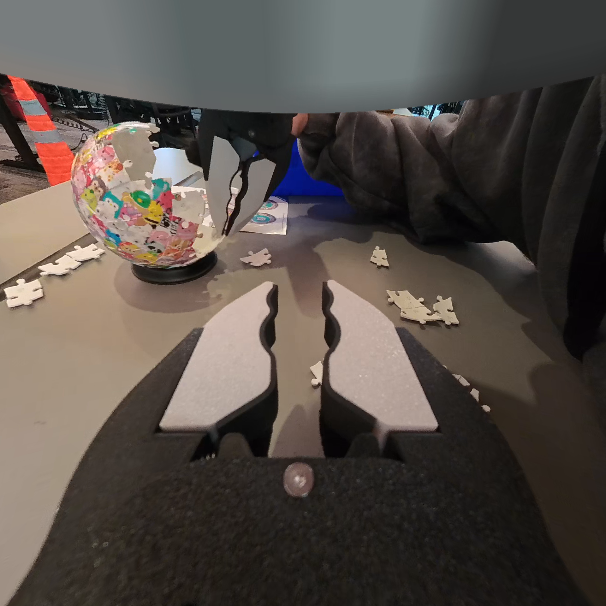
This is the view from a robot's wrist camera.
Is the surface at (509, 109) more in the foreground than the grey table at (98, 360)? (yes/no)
No
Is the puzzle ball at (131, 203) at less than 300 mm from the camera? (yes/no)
Yes
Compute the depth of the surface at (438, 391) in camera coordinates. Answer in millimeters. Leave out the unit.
70
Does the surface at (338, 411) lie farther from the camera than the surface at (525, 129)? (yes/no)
No
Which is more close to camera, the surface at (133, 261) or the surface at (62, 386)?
surface at (62, 386)
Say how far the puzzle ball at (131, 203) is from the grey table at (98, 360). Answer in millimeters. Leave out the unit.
124
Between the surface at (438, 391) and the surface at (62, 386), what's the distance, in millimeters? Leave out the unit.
237
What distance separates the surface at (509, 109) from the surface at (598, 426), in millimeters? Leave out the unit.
295
